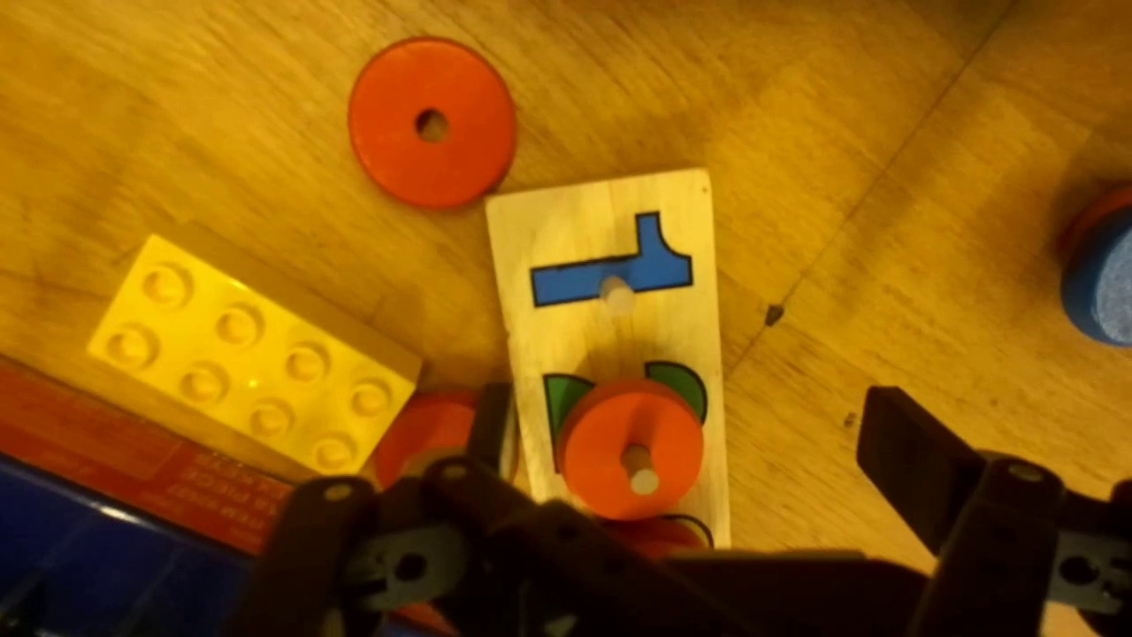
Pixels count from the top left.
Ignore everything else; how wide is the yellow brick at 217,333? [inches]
Close to 1.4 inches.
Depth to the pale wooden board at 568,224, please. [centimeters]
It's roughly 14.6 centimeters from the lens.
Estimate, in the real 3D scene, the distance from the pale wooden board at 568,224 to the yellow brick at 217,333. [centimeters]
About 7.8 centimeters, straight-line.
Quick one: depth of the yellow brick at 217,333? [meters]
Depth: 0.136 meters.
